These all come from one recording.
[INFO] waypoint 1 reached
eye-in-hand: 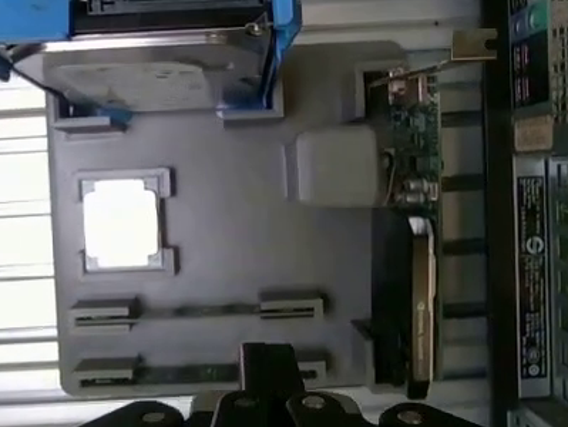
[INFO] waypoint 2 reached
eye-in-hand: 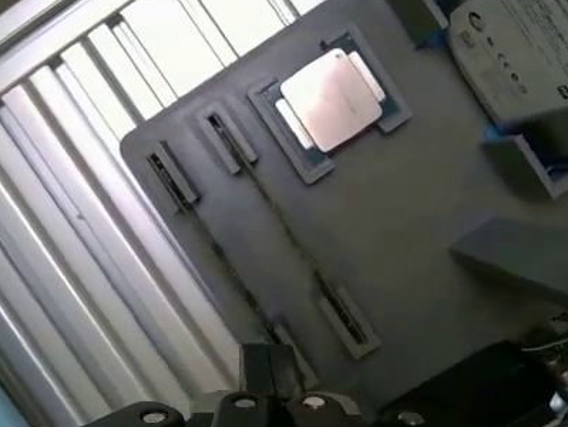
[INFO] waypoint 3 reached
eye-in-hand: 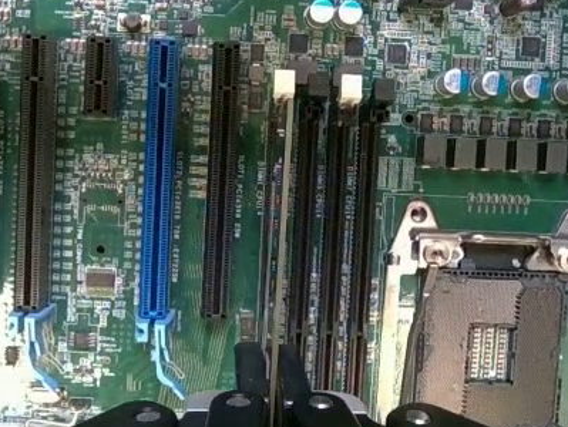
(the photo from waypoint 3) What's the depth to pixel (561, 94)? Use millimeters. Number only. 196
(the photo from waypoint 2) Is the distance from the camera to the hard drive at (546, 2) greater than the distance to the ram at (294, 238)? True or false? false
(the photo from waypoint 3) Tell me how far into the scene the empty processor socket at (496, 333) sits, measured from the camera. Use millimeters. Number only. 203
